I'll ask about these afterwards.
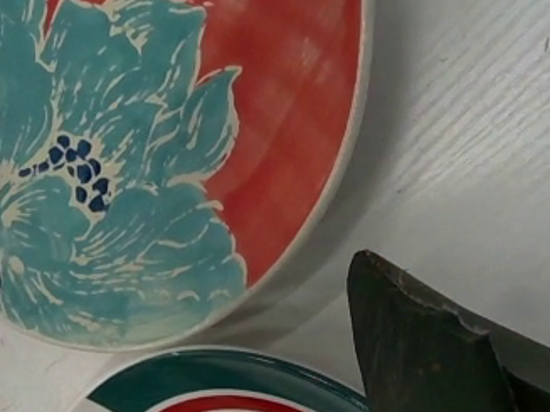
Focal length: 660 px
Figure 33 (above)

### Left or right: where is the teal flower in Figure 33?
left

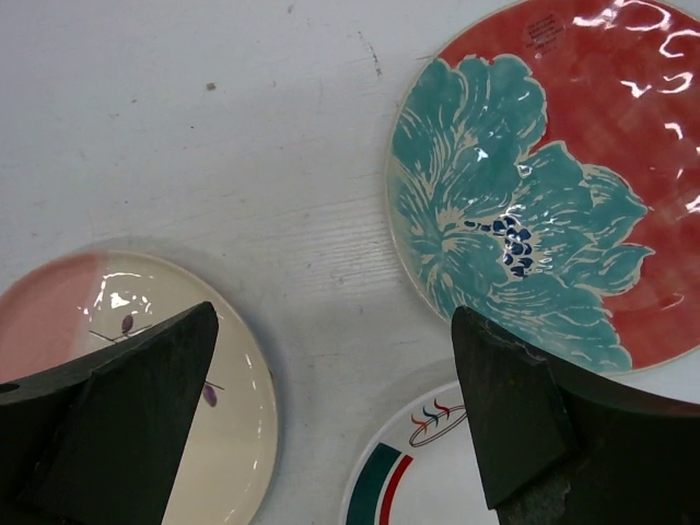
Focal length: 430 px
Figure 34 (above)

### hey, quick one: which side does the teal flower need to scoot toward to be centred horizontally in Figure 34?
left

